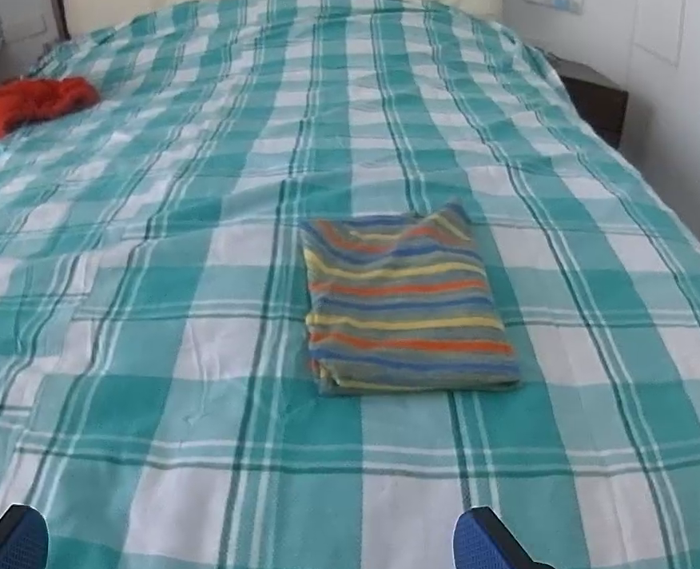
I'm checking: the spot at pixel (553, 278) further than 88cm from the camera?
no
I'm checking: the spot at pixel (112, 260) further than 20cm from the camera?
yes
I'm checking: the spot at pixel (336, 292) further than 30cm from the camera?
yes
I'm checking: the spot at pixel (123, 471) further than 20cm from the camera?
yes
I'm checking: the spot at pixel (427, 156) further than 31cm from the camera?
yes
